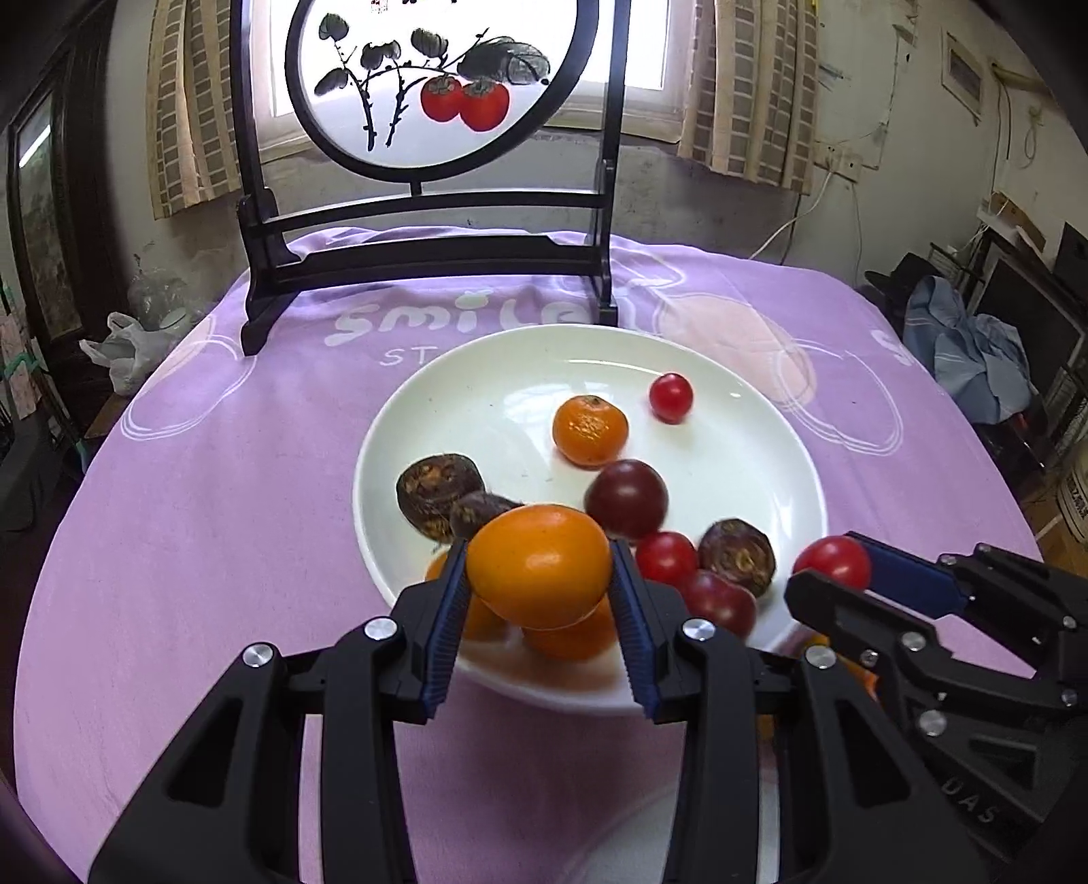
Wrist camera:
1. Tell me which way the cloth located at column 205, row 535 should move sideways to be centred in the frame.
right
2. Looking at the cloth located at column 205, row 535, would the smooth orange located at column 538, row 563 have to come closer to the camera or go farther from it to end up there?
farther
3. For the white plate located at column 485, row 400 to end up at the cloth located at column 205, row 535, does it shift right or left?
left
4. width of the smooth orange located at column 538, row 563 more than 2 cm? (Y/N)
Y
